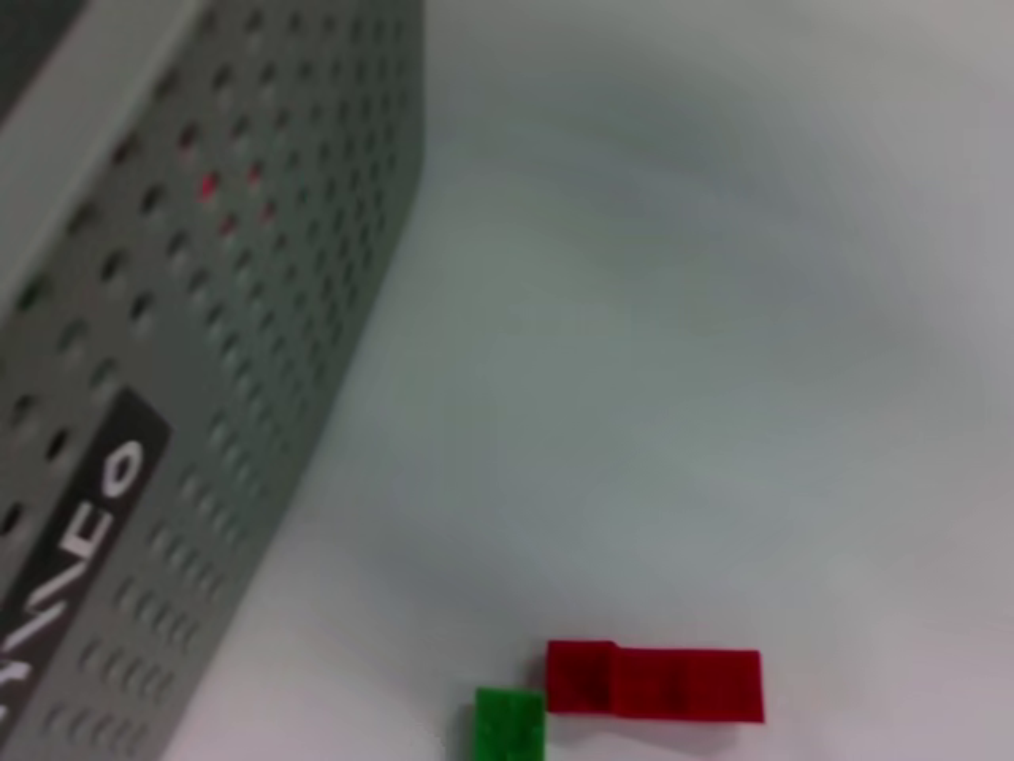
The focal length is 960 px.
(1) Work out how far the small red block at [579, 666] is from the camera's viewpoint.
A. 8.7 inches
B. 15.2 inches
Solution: A. 8.7 inches
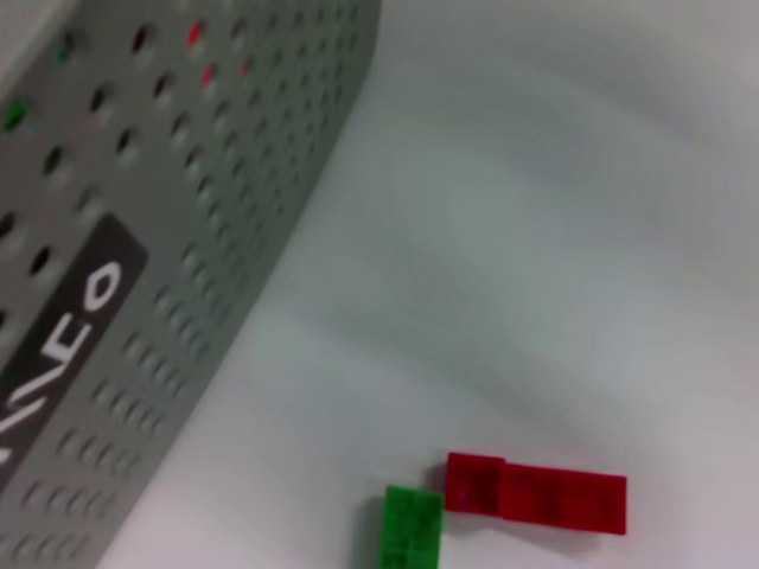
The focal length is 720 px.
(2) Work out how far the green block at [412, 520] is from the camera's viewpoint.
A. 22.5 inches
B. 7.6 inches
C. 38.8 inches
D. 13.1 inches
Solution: B. 7.6 inches
